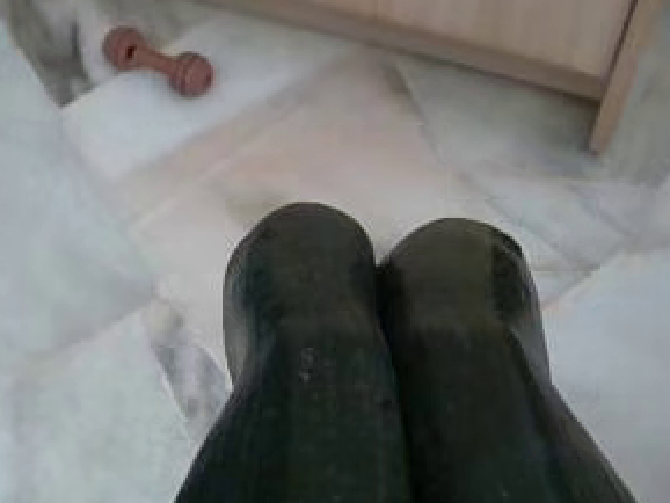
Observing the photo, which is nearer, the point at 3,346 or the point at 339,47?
the point at 3,346

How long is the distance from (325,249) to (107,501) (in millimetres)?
605

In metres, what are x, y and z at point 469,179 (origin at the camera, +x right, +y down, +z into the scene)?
(0.113, -0.061, 0.792)

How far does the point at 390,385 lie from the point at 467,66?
0.773 metres

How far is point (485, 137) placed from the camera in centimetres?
81.3

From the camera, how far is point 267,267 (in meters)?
0.091

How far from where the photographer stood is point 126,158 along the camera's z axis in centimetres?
80.6

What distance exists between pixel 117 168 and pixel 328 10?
0.228 metres

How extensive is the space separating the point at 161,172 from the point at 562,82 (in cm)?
34.5

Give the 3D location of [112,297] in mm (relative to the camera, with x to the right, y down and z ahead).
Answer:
(-177, 37, 735)

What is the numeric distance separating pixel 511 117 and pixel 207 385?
357 mm

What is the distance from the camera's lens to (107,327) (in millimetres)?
722

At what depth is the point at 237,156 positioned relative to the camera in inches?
31.68

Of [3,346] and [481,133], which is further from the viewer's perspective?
[481,133]

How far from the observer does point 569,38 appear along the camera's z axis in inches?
28.25

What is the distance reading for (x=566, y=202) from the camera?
778 millimetres

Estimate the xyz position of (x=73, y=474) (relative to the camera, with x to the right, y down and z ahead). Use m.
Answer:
(-0.188, 0.159, 0.661)

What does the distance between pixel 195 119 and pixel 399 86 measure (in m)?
0.186

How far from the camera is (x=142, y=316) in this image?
726 mm

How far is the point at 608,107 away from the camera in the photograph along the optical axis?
0.755m

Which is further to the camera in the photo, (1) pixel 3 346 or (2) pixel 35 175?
(2) pixel 35 175
